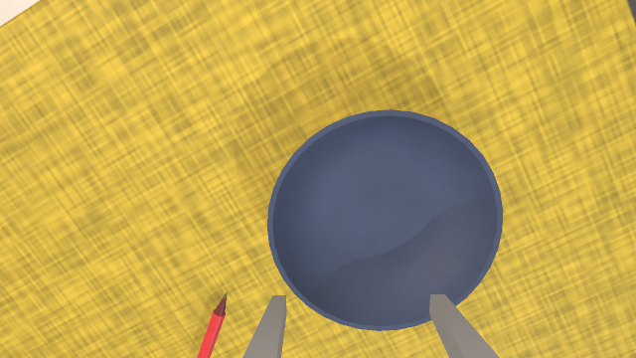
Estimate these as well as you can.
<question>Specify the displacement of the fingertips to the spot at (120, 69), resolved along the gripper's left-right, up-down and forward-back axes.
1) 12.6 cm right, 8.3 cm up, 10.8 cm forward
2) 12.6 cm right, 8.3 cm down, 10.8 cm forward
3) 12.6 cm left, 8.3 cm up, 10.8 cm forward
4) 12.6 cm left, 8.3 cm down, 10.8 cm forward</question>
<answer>3</answer>
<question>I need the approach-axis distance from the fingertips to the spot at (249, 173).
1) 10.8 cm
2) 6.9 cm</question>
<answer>1</answer>
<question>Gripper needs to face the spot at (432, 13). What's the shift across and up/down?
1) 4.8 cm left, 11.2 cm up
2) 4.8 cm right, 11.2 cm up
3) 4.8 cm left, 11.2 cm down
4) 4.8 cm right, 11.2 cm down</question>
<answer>2</answer>
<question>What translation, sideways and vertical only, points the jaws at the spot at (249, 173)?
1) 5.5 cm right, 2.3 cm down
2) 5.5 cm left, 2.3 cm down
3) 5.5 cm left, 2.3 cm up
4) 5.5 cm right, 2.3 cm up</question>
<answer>3</answer>
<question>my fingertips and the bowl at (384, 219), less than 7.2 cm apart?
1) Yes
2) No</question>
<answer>2</answer>
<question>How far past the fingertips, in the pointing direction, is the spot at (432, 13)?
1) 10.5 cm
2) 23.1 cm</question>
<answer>1</answer>
